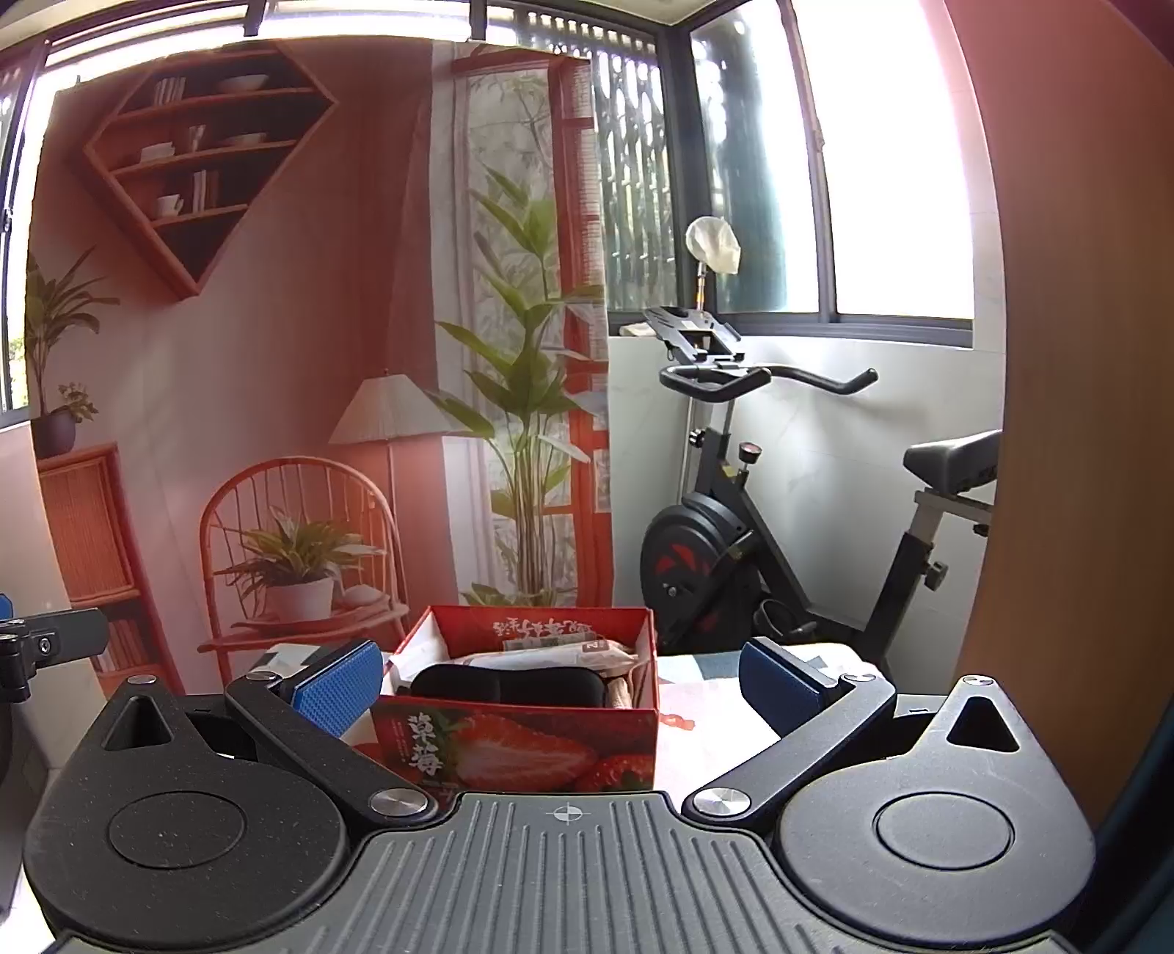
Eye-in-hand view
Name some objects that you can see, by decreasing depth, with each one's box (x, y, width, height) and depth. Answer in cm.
black exercise bike: [641, 308, 360, 360]; 132.0 cm
white plastic package: [452, 639, 187, 38]; 59.6 cm
red cardboard box: [371, 606, 288, 195]; 54.4 cm

